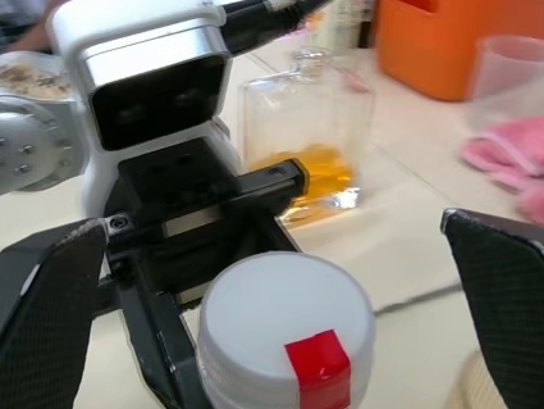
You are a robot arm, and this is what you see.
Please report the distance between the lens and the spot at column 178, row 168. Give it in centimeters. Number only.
16.5
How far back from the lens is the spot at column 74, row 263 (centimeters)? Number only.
8.1
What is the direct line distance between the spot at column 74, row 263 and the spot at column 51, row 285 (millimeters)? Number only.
10
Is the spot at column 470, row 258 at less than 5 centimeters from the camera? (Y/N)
N
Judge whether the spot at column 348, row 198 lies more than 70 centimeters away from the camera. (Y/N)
N
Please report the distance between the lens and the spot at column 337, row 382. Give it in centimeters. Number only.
9.2
